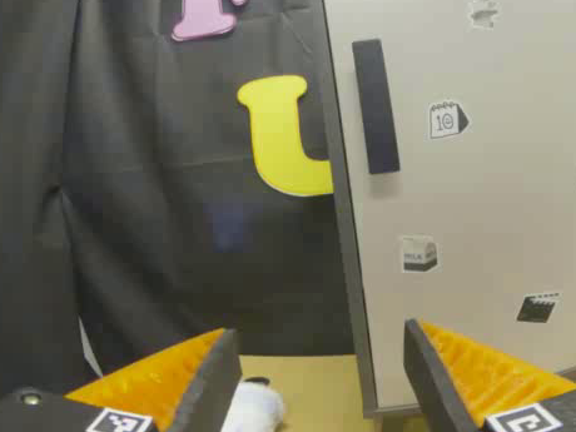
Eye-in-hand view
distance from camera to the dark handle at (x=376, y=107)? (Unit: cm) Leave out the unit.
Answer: 35.5
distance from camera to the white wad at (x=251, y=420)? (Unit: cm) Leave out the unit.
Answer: 55.6
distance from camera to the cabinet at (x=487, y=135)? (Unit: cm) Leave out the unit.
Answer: 37.0
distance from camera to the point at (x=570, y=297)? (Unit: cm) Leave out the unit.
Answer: 36.3
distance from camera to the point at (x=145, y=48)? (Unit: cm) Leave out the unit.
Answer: 104.9
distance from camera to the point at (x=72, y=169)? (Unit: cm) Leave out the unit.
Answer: 106.6
